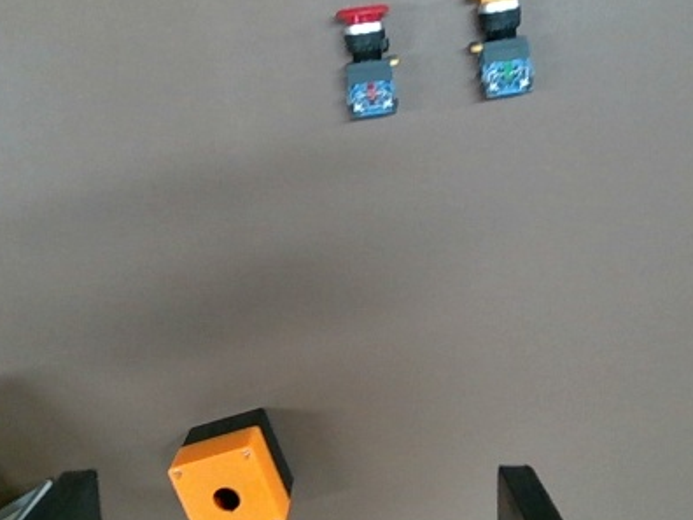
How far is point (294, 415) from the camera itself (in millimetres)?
587

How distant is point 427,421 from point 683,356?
21.7 centimetres

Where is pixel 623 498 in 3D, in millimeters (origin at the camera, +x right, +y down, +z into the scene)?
(242, 207, 597)

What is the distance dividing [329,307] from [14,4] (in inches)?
13.25

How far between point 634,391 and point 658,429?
0.043 metres

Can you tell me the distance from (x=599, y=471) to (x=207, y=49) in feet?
1.568

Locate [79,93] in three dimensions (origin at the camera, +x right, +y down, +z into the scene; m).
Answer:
(-0.206, -0.129, 0.517)

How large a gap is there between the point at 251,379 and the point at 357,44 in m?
0.288

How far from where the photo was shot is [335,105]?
0.512 m

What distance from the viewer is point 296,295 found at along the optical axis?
55.6cm

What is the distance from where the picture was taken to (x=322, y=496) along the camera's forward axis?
609 mm

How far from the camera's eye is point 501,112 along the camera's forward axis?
1.666 feet

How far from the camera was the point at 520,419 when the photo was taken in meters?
0.579

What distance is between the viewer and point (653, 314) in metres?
0.548

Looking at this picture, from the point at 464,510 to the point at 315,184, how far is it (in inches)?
12.52

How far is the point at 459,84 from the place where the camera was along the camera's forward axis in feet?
1.651

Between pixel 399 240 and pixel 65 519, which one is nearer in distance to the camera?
pixel 65 519

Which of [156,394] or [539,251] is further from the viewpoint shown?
[156,394]

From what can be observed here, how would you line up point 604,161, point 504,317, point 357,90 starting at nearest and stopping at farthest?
point 357,90 < point 604,161 < point 504,317

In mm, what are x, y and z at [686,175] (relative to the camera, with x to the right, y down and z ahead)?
(261, -65, 515)

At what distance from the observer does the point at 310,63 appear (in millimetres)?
503

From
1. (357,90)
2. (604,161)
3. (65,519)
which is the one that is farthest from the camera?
(604,161)
